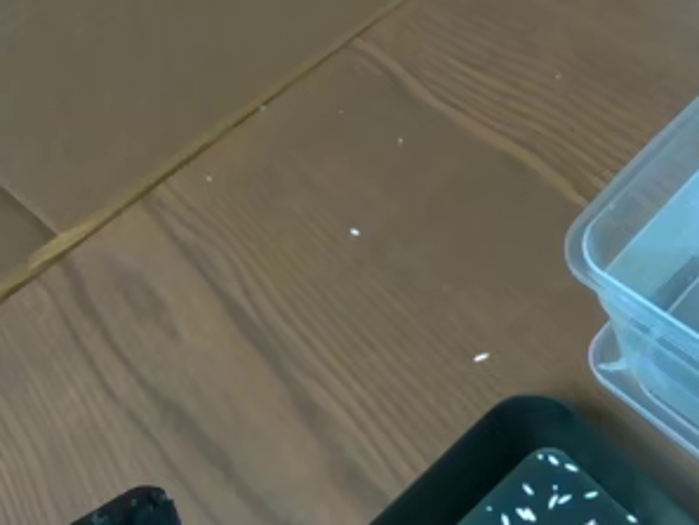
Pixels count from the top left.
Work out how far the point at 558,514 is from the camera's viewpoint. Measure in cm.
33.3 centimetres.

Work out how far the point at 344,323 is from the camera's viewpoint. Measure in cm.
45.3 centimetres.

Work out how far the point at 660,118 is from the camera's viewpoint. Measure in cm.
45.0 centimetres.

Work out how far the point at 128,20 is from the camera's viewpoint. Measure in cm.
53.6 centimetres.

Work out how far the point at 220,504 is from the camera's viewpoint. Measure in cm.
41.6 centimetres.

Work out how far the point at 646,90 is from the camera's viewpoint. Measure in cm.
46.9 centimetres.

